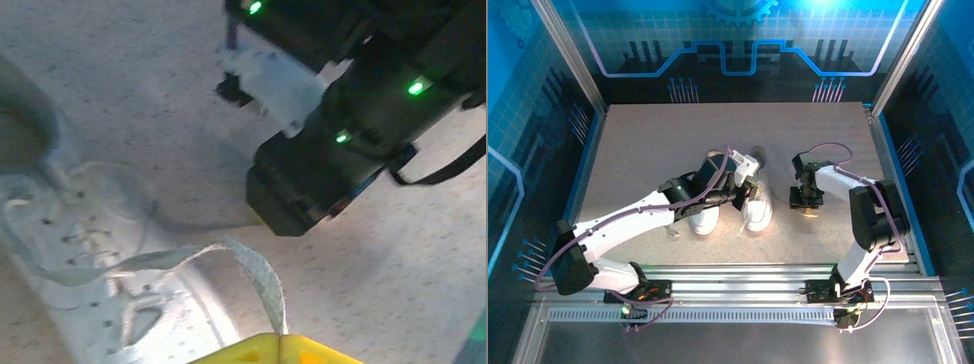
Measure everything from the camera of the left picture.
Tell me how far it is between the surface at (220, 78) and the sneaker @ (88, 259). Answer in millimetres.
246 millimetres
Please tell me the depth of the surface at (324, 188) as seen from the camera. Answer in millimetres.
260 millimetres
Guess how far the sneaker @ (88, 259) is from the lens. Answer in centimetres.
22.9 centimetres
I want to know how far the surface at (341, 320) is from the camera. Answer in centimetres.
33.2 centimetres
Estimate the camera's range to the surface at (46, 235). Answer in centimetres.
22.6 centimetres
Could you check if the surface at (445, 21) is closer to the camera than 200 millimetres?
Yes
